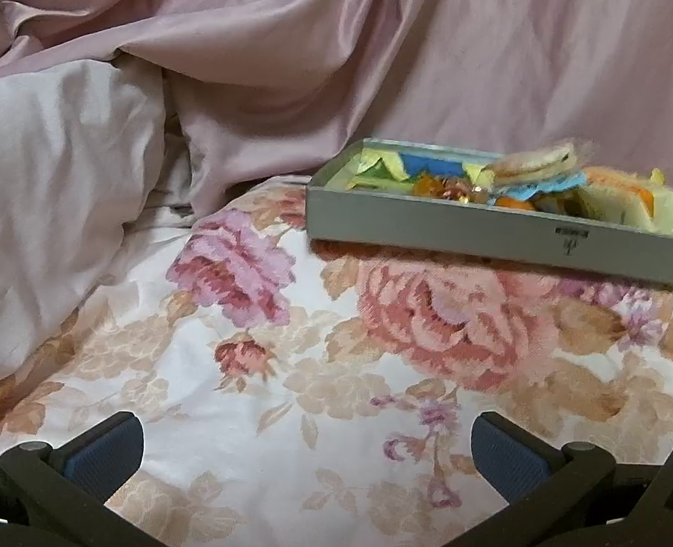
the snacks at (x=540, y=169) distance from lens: 14.0 inches
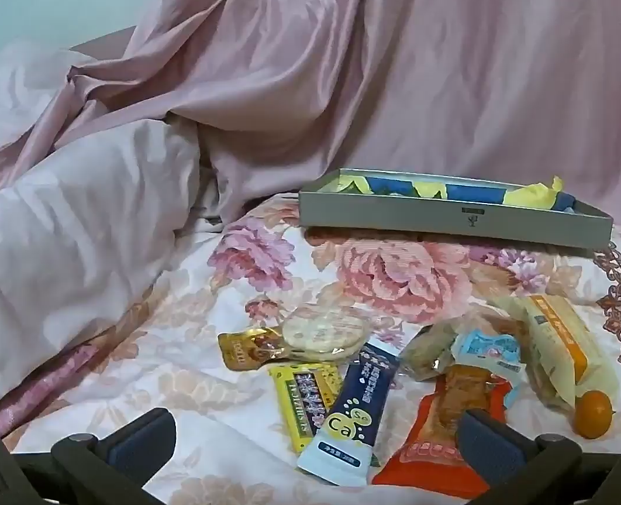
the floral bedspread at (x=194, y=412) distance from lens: 11.5 inches
